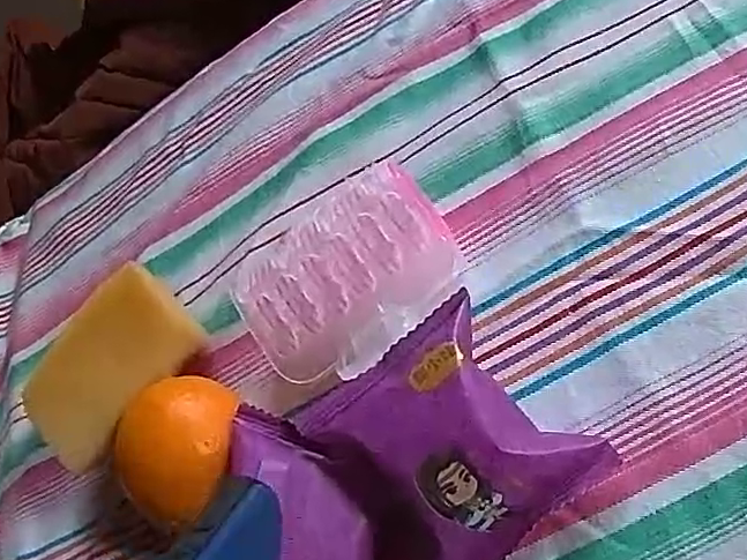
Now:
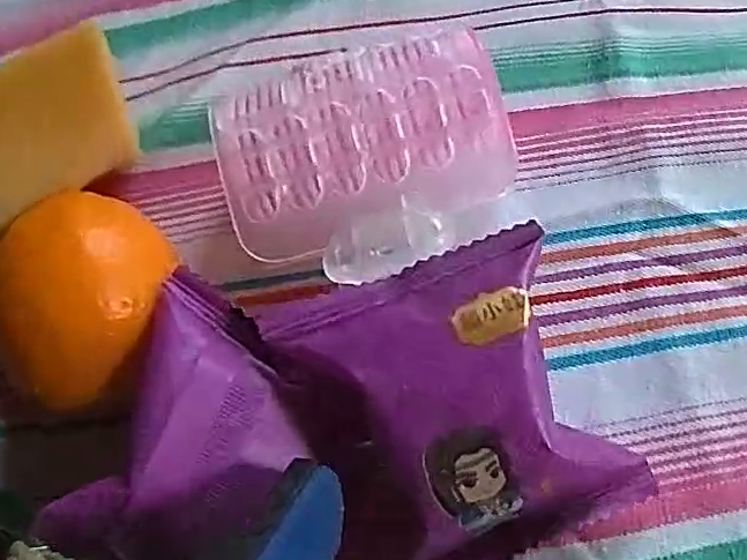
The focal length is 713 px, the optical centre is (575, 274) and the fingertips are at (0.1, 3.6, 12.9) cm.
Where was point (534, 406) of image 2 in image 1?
[483, 421]
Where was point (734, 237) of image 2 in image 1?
[651, 235]
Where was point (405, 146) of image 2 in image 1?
[368, 267]
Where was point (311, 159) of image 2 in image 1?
[308, 301]
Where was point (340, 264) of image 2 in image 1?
[346, 367]
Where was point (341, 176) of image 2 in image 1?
[332, 304]
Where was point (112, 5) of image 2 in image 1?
[160, 232]
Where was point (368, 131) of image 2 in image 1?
[340, 266]
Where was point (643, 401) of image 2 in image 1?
[606, 394]
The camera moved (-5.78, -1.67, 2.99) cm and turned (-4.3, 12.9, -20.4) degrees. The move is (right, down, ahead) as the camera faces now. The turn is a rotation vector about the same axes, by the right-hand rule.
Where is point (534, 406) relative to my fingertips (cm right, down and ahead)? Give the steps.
Same point in image 1: (483, 421)
Lens distortion: small
Without the rotation = (483, 421) rotated by (4.3, -12.9, 20.4) degrees = (278, 302)
Shift in x = 278 - 534 = -256 px
Pixels from centre = 278 - 575 = -297 px
Depth = (focal length * move right - pixels from centre * move ahead) / shift = (713 * (-5.78) - (-297) * 2.99) / (-256) = (-4121.14 - (-888.03)) / (-256) = -3233.11 / (-256) = 12.6 cm
Right of the camera = (x - centre x) * depth / focal length = (534 - 575) * 12.6 / 713 = -0.7 cm
Down from the camera = (y - centre y) * depth / focal length = (406 - 274) * 12.6 / 713 = 2.3 cm
Offset = (right, down, depth) - fingertips = (-0.7, 2.3, 12.6) - (0.1, 3.6, 12.9) = (-0.8, -1.3, -0.3) cm
Between the fingers? maybe
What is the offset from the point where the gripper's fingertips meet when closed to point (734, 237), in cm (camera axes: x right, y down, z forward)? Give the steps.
Same point in image 1: (651, 235)
Lens distortion: small
Without the rotation = (651, 235) rotated by (4.3, -12.9, 20.4) degrees = (512, 183)
Shift in x = 512 - 734 = -222 px
Pixels from centre = 512 - 575 = -63 px
Depth = (focal length * move right - pixels from centre * move ahead) / shift = (713 * (-5.78) - (-63) * 2.99) / (-222) = (-4121.14 - (-188.37)) / (-222) = -3932.77 / (-222) = 17.7 cm
Right of the camera = (x - centre x) * depth / focal length = (734 - 575) * 17.7 / 713 = 3.9 cm
Down from the camera = (y - centre y) * depth / focal length = (237 - 274) * 17.7 / 713 = -0.9 cm
Offset = (right, down, depth) - fingertips = (3.9, -0.9, 17.7) - (0.1, 3.6, 12.9) = (3.8, -4.5, 4.8) cm
Between the fingers? no
